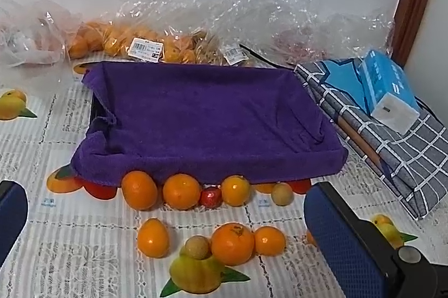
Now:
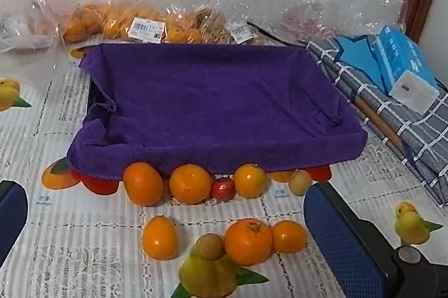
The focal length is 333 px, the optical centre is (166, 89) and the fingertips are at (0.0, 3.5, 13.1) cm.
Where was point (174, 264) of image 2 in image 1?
[165, 262]
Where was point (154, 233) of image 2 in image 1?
[149, 233]
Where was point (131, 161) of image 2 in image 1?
[129, 170]
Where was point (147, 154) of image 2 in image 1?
[143, 163]
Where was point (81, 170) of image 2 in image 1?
[83, 176]
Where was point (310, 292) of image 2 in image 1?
[287, 291]
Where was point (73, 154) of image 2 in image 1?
[76, 161]
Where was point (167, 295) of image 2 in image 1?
[158, 289]
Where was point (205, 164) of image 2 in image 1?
[195, 174]
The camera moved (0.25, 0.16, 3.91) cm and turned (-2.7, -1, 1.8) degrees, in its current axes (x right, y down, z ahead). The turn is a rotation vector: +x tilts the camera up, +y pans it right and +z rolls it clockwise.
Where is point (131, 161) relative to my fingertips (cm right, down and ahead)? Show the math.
Match in image 1: (129, 170)
Lens distortion: small
Without the rotation = (129, 170) rotated by (2.7, 1, -1.8) degrees = (138, 154)
Parallax in x = 138 - 131 = 7 px, too small to triangulate
Depth by eye: about 32.4 cm
Right of the camera: about -3.5 cm
Down from the camera: about 7.2 cm
Offset = (right, down, depth) - fingertips = (-3.5, 7.2, 32.4) - (0.0, 3.5, 13.1) = (-3.5, 3.7, 19.3) cm
Would the fingertips close on that exact spot? no
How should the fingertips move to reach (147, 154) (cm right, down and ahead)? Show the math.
Match in image 1: (143, 163)
Lens distortion: small
Without the rotation = (143, 163) rotated by (2.7, 1, -1.8) degrees = (151, 147)
Parallax in y = 147 - 154 = -7 px, too small to triangulate
Depth by eye: about 32.2 cm
Right of the camera = (x - centre x) * depth / focal length = (147 - 166) * 32.2 / 333 = -1.8 cm
Down from the camera = (y - centre y) * depth / focal length = (154 - 89) * 32.2 / 333 = 6.3 cm
Offset = (right, down, depth) - fingertips = (-1.8, 6.3, 32.2) - (0.0, 3.5, 13.1) = (-1.8, 2.8, 19.1) cm
Would the fingertips close on that exact spot? no
